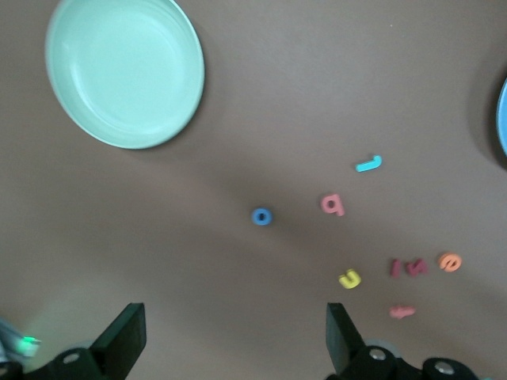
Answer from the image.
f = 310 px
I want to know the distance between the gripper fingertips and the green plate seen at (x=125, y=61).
361 mm.
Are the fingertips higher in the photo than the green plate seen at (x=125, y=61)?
No.
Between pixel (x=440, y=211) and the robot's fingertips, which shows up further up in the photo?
Pixel (x=440, y=211).
